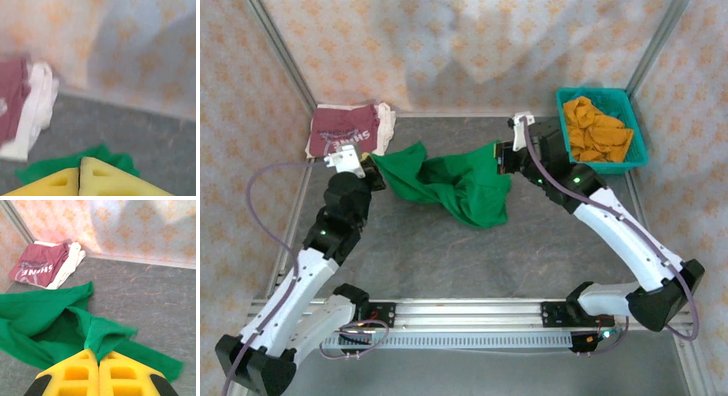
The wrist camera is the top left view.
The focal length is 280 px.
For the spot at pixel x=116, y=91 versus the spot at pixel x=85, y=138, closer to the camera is the spot at pixel x=85, y=138.
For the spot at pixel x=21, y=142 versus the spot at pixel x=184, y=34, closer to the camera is the spot at pixel x=21, y=142.
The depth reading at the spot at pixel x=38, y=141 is 49.8 cm.
